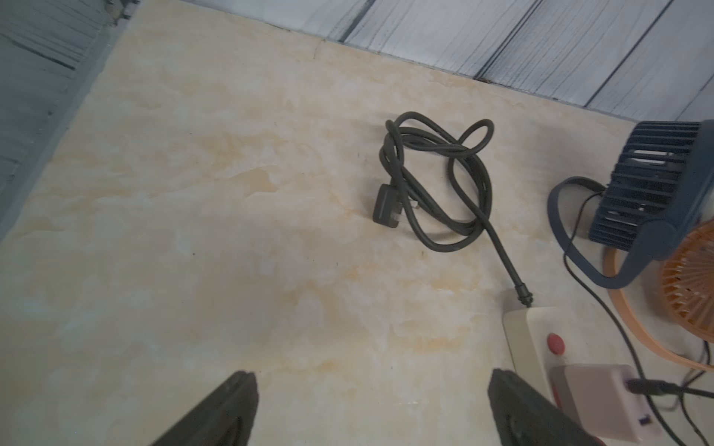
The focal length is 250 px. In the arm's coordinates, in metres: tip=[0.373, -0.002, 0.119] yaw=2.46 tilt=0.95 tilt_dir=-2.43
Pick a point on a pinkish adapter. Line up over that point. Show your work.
Pinkish adapter: at (602, 401)
Spot straight below the gripper: (329, 371)
Gap right in the image: about 0.183 m
Gap up in the image: about -0.018 m
Image right, in the arm's axes = (cos(yaw), sin(yaw)) = (cos(2.46), sin(2.46)) = (-0.777, 0.630)
Image up, in the arm's axes = (-sin(yaw), cos(yaw)) = (-0.630, -0.777)
Move = gap right * image right + gap up * image up = 0.183 * (-0.777, 0.630) + (-0.018) * (-0.630, -0.777) = (-0.131, 0.129) m
Goal = tip + move = (0.373, -0.002) + (-0.131, 0.129) = (0.242, 0.127) m
Length of the move = sqrt((-0.131)^2 + 0.129^2) = 0.184 m
Lined up to begin with (within 0.02 m)? 0.184 >= 0.02, so no
